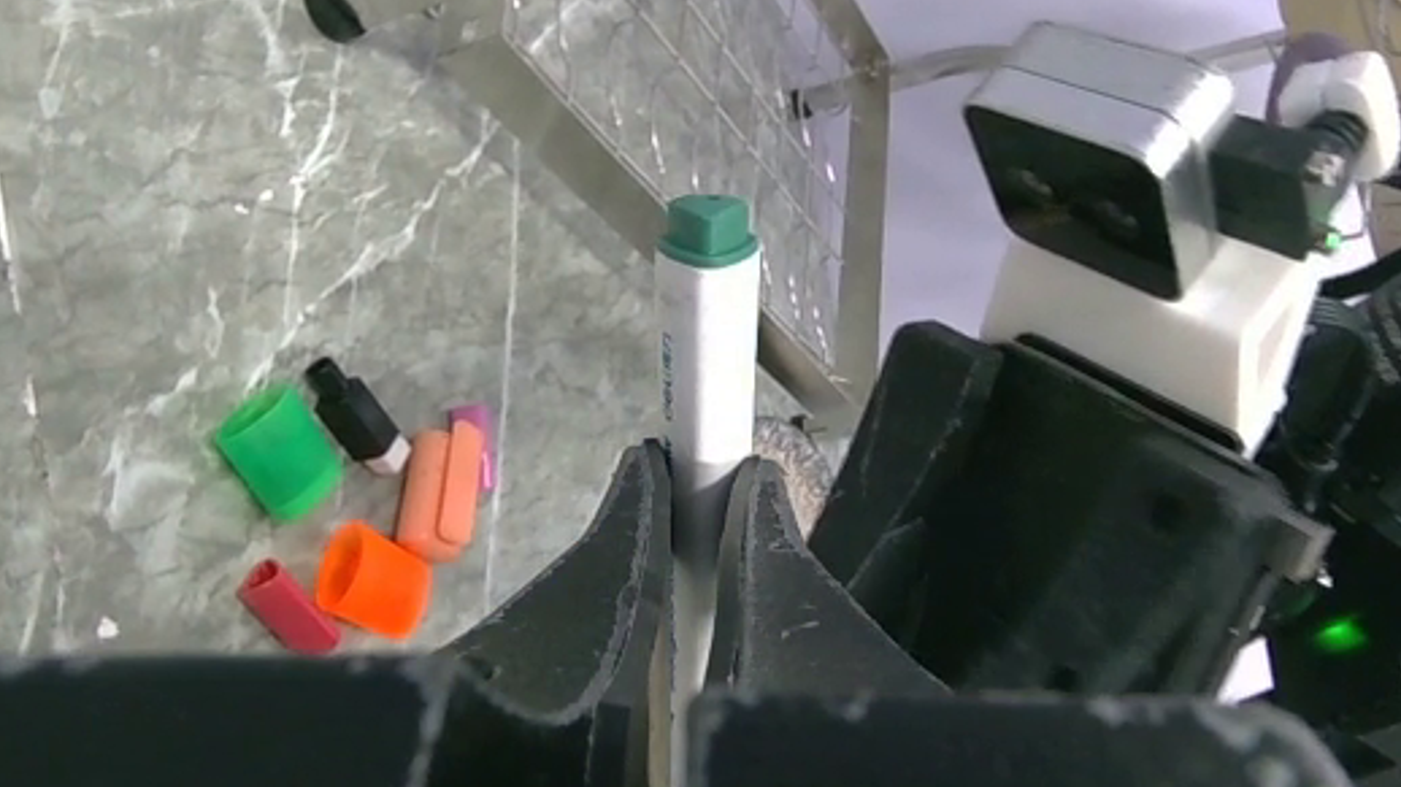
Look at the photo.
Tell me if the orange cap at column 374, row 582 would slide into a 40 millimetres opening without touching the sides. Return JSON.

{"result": true}

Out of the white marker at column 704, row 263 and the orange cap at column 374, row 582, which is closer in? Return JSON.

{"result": "white marker"}

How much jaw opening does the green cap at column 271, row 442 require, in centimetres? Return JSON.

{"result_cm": 3.4}

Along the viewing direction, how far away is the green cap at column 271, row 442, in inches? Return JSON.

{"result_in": 11.2}

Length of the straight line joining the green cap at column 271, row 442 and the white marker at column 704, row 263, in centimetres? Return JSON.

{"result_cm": 20.4}

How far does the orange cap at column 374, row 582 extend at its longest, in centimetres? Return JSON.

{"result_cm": 3.4}

